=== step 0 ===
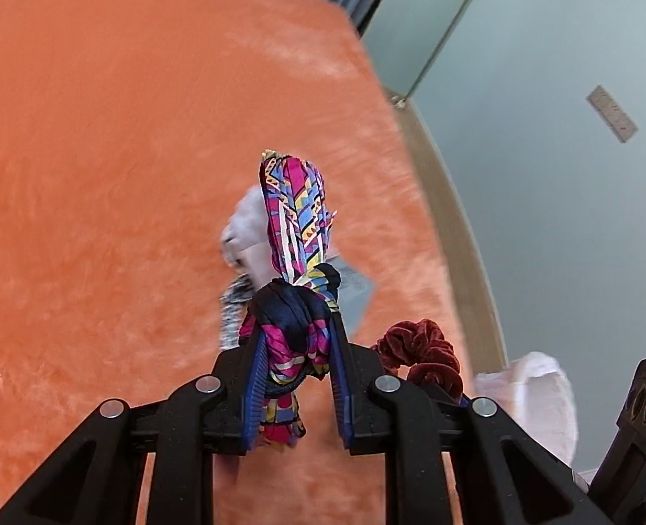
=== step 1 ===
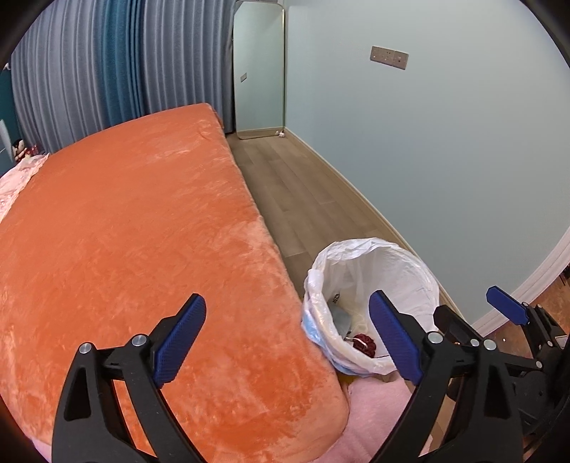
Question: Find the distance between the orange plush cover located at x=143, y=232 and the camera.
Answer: 43.2 cm

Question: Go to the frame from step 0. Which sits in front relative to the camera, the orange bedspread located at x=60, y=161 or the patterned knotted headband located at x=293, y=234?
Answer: the patterned knotted headband

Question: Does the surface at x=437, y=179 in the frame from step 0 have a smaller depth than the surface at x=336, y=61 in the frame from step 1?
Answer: no

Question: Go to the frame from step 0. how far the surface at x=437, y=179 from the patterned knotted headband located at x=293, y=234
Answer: 161.0 cm

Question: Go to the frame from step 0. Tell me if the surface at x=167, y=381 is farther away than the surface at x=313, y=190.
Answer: yes

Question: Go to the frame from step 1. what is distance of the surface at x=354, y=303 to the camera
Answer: 51.8 cm

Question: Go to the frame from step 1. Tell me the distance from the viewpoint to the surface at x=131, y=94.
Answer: 123.1 cm

